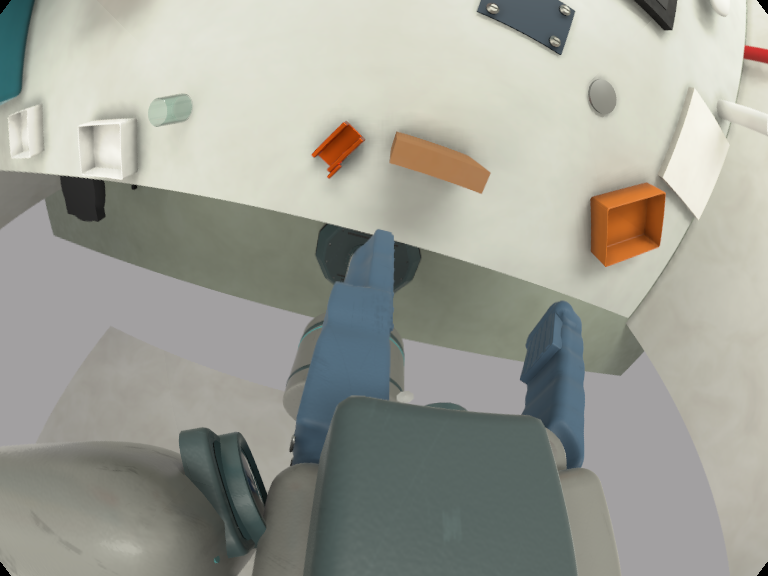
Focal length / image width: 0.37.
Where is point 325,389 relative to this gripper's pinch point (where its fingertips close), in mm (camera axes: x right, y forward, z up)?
(-15, -90, -38)

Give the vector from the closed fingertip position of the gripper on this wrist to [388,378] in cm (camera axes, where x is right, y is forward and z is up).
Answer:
(0.0, -8.2, -3.7)

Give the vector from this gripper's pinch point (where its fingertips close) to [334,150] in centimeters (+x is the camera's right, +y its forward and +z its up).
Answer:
(-7.9, 25.5, 20.1)

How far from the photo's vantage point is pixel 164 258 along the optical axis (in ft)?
5.33

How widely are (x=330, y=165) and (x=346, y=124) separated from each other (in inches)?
2.69

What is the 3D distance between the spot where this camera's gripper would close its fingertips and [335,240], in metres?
1.20

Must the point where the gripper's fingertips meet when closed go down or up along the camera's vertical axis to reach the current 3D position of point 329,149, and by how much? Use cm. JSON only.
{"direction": "up", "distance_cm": 20.2}

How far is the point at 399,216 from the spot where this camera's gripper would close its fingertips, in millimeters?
344

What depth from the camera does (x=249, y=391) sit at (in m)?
2.35

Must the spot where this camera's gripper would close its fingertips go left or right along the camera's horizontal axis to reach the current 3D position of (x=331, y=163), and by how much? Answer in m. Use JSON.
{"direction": "left", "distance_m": 0.085}

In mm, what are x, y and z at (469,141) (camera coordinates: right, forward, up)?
(134, 392, 230)

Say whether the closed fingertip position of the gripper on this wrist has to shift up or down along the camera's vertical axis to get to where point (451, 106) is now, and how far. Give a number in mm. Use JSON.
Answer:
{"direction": "up", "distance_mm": 259}

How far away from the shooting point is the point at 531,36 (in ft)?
0.88

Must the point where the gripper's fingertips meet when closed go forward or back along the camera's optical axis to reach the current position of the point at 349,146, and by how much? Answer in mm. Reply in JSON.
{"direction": "forward", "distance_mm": 252}

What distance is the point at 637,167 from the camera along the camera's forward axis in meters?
0.37

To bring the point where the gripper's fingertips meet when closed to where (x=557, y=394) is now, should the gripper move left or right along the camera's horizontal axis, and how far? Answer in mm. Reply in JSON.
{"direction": "right", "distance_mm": 61}

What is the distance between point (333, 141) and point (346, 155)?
40 mm

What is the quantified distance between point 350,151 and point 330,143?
44 mm

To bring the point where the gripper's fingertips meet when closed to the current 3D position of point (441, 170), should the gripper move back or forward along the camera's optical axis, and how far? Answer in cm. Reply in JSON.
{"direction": "forward", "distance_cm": 16.2}

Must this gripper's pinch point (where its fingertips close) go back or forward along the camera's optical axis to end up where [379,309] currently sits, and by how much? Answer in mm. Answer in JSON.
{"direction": "back", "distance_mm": 63}
